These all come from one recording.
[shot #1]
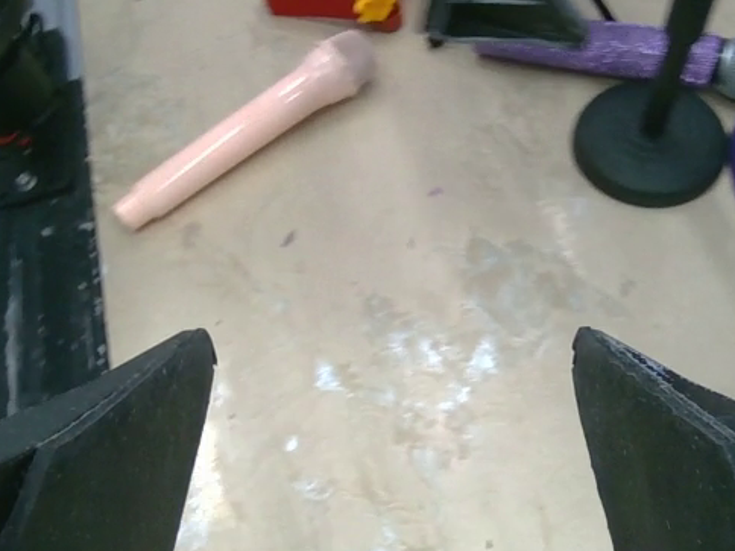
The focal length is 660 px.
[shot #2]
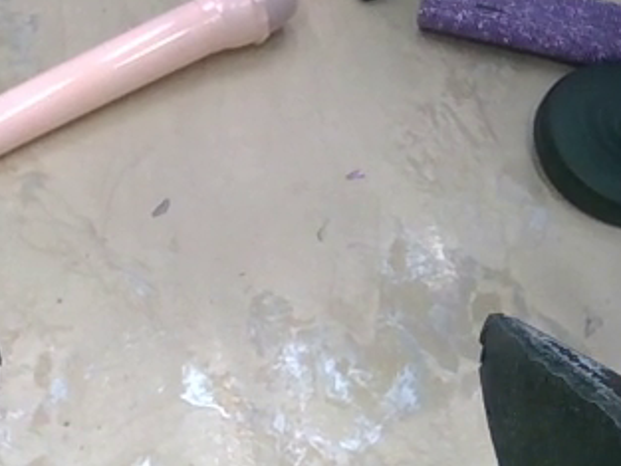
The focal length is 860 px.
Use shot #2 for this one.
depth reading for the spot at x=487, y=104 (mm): 539
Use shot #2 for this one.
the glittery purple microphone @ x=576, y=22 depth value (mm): 535
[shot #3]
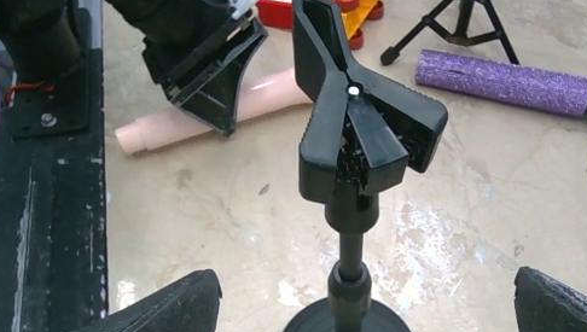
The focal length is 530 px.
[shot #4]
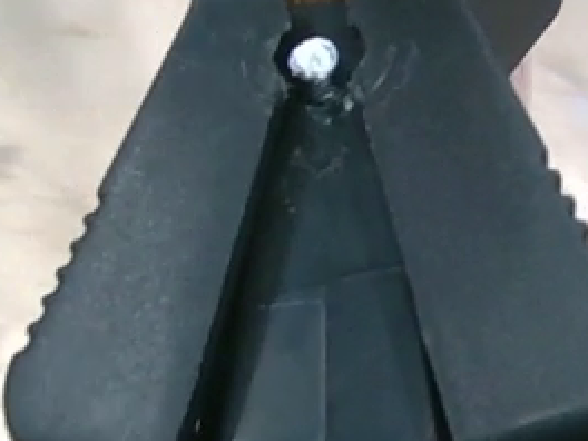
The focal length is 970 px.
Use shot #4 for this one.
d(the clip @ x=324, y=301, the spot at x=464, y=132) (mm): 18
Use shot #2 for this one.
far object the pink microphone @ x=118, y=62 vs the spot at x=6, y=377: pink microphone @ x=118, y=62
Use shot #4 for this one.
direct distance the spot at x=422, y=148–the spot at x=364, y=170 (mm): 5
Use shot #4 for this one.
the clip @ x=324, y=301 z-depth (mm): 72
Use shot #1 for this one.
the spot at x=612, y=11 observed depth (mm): 548
